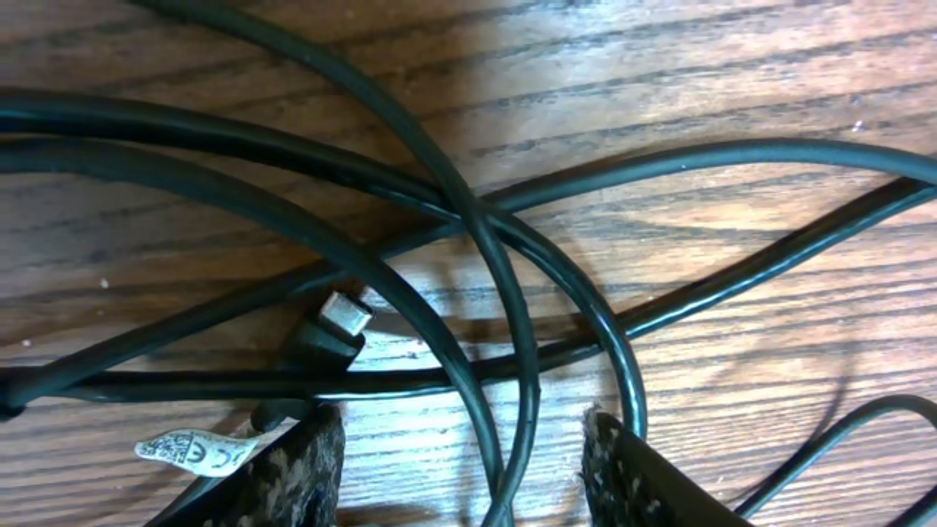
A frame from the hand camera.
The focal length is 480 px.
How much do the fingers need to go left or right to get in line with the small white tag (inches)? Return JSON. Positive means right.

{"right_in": -2.0}

